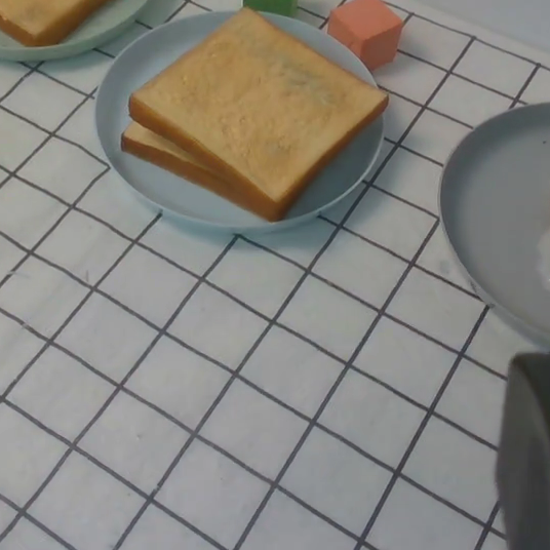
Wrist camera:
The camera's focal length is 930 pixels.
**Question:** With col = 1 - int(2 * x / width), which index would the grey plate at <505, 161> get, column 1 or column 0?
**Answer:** Column 0

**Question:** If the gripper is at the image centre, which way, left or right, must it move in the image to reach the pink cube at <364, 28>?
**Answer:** Right

